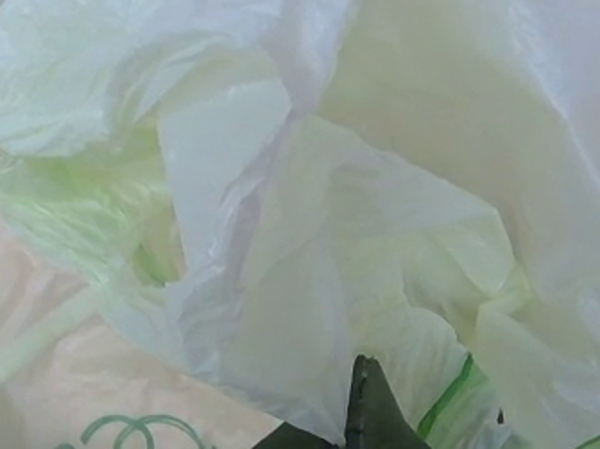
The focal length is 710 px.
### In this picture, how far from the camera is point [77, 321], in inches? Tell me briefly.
The distance between the lens and point [77, 321] is 8.6 inches.

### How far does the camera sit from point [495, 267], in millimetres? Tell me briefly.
Measured from the camera, point [495, 267] is 180 millimetres away.

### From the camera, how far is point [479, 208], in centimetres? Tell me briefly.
In camera coordinates, point [479, 208] has a depth of 17.8 centimetres.

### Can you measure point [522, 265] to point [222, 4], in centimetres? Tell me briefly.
A straight line from point [522, 265] to point [222, 4] would be 9.7 centimetres long.

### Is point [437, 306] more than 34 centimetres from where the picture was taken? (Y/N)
N

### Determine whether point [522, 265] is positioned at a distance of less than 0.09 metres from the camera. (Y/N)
N

